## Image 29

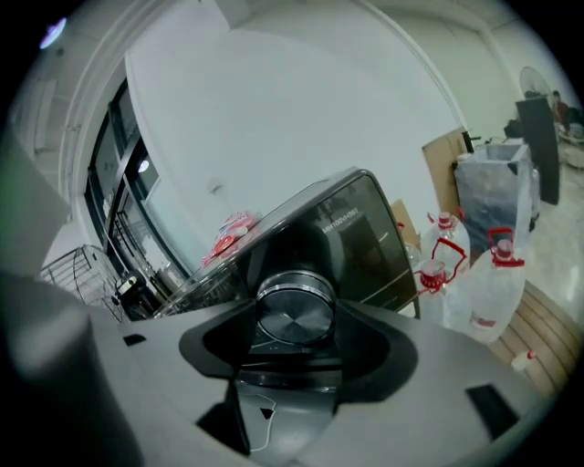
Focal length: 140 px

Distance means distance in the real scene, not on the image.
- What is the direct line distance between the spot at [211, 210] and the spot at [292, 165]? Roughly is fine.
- 65 centimetres.
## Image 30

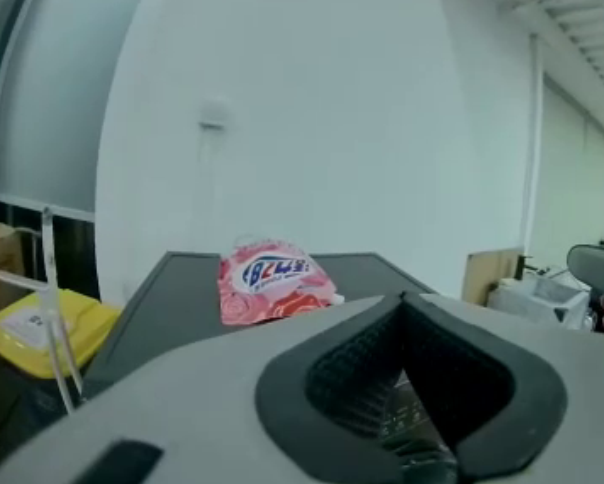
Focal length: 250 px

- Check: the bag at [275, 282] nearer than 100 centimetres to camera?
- Yes.
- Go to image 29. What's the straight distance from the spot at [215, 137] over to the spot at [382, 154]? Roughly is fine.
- 107 centimetres.
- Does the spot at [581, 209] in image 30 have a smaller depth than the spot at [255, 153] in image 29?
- No.
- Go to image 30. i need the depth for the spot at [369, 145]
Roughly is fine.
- 100 centimetres.
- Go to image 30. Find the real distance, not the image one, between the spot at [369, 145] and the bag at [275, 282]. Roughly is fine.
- 75 centimetres.
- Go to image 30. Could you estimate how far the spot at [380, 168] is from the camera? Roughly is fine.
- 104 centimetres.
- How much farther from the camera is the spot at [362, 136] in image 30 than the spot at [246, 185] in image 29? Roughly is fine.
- 15 centimetres.
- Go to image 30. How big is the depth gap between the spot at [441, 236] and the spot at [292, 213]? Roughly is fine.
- 21 centimetres.
